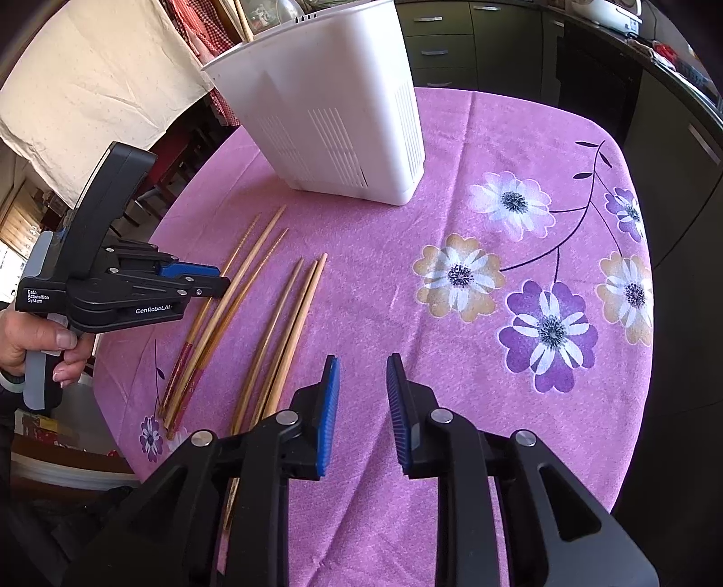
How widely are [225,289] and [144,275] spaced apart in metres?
0.087

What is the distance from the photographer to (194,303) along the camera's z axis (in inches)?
9.47

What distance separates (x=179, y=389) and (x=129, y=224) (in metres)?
2.964

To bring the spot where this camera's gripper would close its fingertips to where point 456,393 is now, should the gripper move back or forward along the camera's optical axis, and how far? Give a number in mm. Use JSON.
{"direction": "forward", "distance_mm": 19}

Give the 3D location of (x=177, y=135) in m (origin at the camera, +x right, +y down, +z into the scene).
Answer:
(-1.150, -1.030, 1.262)

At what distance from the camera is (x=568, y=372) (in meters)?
0.130

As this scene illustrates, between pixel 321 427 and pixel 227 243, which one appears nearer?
pixel 321 427

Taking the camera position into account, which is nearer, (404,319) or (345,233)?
(404,319)

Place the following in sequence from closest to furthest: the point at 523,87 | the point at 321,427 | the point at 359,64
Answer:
1. the point at 321,427
2. the point at 359,64
3. the point at 523,87

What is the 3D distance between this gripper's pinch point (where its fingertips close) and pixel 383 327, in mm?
55

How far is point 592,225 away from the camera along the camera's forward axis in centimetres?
16.0

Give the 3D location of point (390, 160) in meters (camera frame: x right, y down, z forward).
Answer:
(0.021, -0.092, 0.170)

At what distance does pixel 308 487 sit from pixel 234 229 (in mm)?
250

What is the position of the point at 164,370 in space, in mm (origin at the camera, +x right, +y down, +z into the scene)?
(-193, 72, 220)

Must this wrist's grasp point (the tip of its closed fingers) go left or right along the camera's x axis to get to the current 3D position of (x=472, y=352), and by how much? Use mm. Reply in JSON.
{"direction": "right", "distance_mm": 67}

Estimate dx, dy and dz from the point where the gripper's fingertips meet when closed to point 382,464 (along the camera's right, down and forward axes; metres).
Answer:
(0.013, 0.061, 0.013)

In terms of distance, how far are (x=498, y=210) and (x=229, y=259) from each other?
244 millimetres

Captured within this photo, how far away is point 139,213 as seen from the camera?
198.3 centimetres

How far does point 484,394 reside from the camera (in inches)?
5.63

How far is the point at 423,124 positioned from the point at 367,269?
19.1cm

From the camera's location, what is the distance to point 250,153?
338 mm

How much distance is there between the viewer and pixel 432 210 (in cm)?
20.6

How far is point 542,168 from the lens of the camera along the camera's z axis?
0.194m

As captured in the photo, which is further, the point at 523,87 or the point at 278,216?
the point at 523,87

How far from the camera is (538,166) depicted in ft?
0.641

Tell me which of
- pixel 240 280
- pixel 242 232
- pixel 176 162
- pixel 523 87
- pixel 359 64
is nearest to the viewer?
pixel 359 64

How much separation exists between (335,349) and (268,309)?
0.067m
